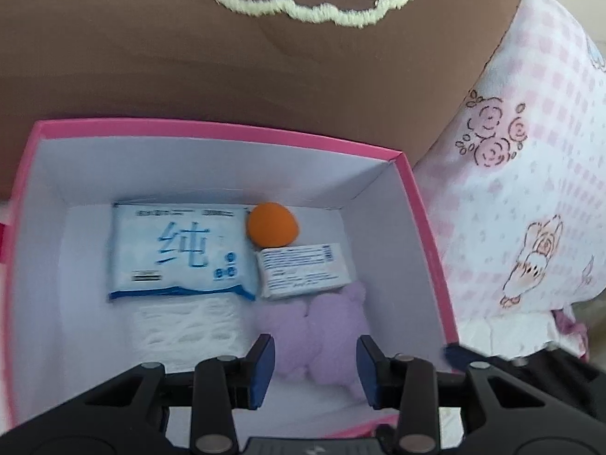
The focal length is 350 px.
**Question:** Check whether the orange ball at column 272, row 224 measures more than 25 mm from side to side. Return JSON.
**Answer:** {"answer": true}

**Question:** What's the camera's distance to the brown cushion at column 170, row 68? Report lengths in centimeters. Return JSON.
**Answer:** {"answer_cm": 17.7}

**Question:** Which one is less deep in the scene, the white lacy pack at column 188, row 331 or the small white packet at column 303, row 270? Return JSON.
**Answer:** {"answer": "white lacy pack"}

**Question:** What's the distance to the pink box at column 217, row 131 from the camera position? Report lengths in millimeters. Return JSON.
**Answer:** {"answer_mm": 216}

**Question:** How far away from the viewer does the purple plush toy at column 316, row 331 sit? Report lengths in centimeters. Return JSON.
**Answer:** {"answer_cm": 27.4}

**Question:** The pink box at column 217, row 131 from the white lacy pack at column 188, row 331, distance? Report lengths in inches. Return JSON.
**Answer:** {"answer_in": 5.6}

